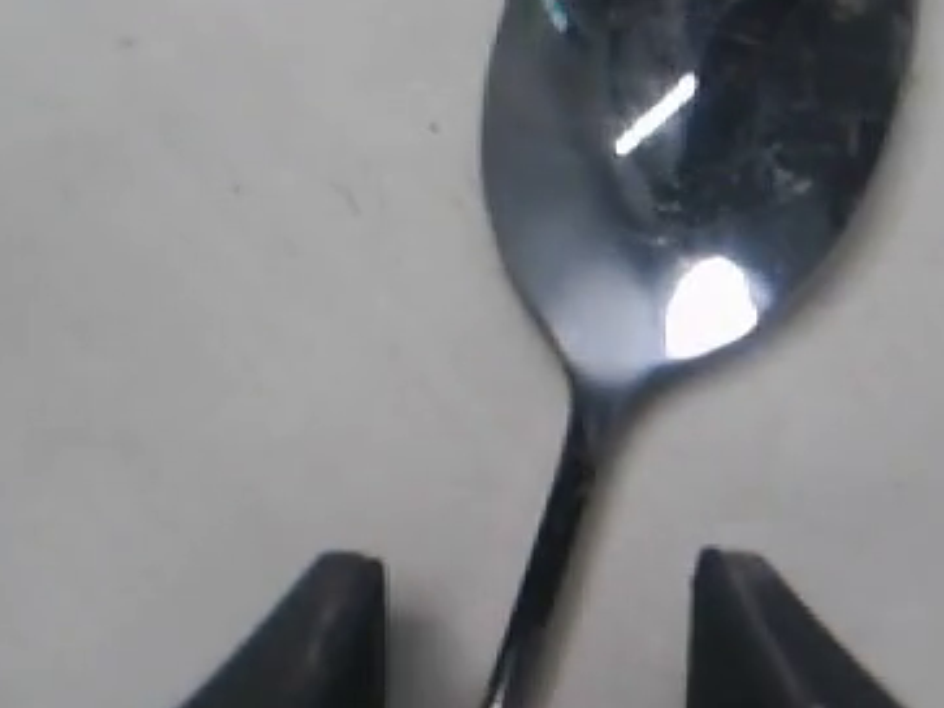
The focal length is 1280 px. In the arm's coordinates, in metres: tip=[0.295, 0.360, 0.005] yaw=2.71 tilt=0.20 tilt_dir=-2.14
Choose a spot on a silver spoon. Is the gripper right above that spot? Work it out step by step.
Silver spoon: pixel (700, 55)
Going straight down, the gripper lands at: (539, 597)
Error right in the image: about 0.014 m
Error up in the image: about 0.055 m
Image right, in the arm's axes = (cos(yaw), sin(yaw)) = (cos(2.71), sin(2.71)) = (-0.908, 0.418)
Image up, in the arm's axes = (-sin(yaw), cos(yaw)) = (-0.418, -0.908)
Move = error right * image right + error up * image up = 0.014 * (-0.908, 0.418) + 0.055 * (-0.418, -0.908) = (-0.036, -0.044) m
New position = tip + move = (0.295, 0.360) + (-0.036, -0.044) = (0.259, 0.316) m
Length of the move = sqrt((-0.036)^2 + (-0.044)^2) = 0.057 m
Lined up (within 0.02 m)? 0.057 >= 0.02, so no
